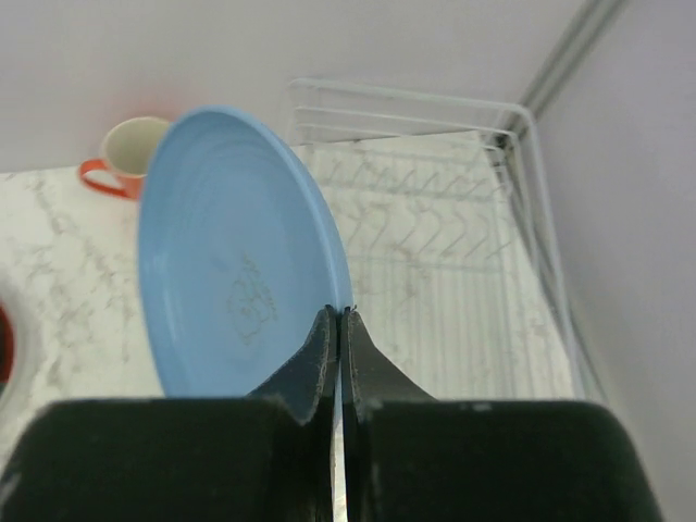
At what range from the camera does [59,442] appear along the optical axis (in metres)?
0.032

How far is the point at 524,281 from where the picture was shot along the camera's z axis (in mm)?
563

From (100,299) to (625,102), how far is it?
2.108 feet

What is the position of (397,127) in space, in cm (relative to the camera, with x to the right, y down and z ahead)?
(7.5, -19.6, 62.1)

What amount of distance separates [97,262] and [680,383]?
67.4cm

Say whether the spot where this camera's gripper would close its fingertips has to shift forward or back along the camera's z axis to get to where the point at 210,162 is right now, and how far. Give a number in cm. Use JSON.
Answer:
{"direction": "forward", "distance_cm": 5.7}

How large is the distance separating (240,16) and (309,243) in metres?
0.354

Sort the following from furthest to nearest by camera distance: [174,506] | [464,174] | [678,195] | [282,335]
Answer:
1. [464,174]
2. [678,195]
3. [282,335]
4. [174,506]

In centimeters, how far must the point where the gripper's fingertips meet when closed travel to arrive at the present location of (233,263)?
8.6

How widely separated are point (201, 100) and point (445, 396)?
17.73 inches

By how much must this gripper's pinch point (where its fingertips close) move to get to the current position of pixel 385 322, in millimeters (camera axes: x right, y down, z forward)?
(50, 53, 369)

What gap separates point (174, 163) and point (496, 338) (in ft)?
1.432

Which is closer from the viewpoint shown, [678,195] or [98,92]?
[678,195]

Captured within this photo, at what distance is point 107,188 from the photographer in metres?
0.502

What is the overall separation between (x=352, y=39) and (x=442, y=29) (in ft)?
0.342

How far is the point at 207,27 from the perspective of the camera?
1.382 feet

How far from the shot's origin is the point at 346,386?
0.087 meters

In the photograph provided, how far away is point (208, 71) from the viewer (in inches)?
18.42

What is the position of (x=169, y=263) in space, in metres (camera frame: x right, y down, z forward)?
(-0.105, 0.001, 0.252)

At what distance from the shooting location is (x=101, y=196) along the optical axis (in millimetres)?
544

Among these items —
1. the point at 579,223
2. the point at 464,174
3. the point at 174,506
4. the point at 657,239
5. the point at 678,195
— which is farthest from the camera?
the point at 464,174

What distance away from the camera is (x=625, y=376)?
0.516 metres

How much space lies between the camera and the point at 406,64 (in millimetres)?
520

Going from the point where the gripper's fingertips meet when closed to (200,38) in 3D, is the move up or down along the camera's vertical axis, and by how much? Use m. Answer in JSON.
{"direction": "up", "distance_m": 0.249}

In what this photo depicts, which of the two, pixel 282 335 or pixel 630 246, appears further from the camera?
pixel 630 246

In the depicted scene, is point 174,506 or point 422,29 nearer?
point 174,506

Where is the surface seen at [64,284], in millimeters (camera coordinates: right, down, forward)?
(-328, 26, 492)
